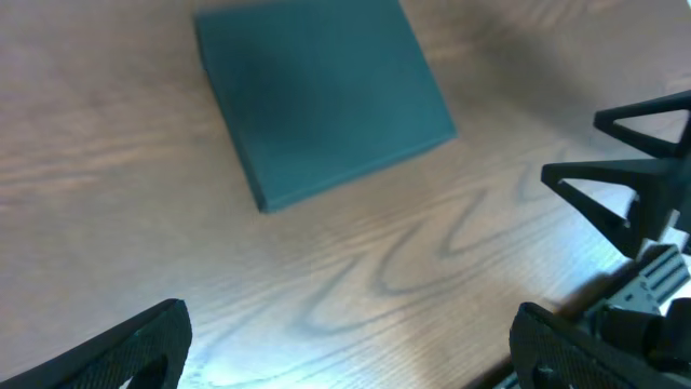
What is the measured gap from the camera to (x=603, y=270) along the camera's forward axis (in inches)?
19.87

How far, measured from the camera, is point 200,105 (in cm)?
37.2

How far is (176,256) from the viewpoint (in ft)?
1.130

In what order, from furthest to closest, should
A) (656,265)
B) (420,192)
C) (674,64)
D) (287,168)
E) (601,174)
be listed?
(674,64)
(656,265)
(420,192)
(287,168)
(601,174)

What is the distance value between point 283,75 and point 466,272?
0.316m

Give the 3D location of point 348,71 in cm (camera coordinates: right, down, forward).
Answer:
(0.0, -11.5, 32.8)

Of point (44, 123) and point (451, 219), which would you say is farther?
point (451, 219)

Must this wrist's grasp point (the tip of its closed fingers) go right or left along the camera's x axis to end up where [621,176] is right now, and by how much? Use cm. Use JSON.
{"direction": "right", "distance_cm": 16.2}

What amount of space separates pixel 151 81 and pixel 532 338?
403 millimetres

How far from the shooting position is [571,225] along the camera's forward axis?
49.9cm

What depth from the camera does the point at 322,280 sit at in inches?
15.09

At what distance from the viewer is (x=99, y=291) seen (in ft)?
1.054

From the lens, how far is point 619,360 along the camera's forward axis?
0.063 meters

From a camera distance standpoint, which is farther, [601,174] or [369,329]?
[369,329]

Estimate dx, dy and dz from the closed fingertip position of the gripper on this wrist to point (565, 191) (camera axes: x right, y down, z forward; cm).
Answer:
(15.4, -3.6, 15.1)

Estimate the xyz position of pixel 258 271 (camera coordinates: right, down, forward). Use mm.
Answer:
(-94, 80, 365)

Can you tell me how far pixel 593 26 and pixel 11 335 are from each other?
84.9 cm

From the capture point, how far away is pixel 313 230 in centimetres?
38.9

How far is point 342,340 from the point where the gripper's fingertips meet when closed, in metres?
0.311

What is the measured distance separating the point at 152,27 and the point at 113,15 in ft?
0.122

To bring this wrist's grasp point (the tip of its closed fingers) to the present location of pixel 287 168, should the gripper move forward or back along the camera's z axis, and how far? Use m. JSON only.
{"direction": "forward", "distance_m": 0.206}

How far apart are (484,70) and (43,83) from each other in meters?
0.514

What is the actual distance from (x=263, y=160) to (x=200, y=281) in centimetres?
14.7

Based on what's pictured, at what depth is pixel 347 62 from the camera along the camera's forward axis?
32.9cm

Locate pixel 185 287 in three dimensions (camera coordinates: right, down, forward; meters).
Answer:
(-0.161, 0.091, 0.343)

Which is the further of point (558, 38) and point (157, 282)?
point (558, 38)

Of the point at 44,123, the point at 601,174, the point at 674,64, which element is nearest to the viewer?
the point at 601,174
